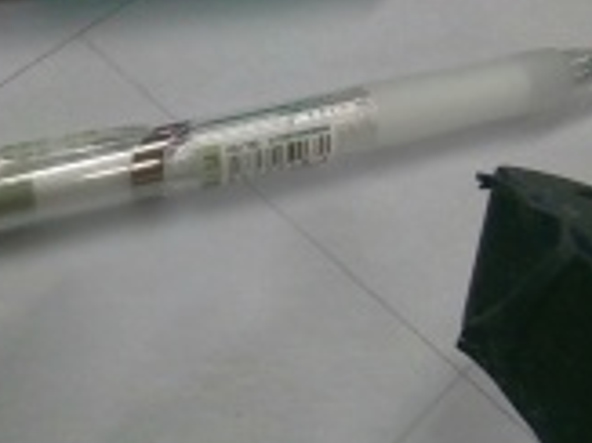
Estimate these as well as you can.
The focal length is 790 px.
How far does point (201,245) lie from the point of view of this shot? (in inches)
About 5.2 in.

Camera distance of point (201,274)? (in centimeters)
About 12.9 cm.

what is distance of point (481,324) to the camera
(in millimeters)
About 109 mm.

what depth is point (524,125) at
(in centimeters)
About 15.8 cm.

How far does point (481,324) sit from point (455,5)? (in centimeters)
About 8.4 cm.

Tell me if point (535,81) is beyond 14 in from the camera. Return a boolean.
False

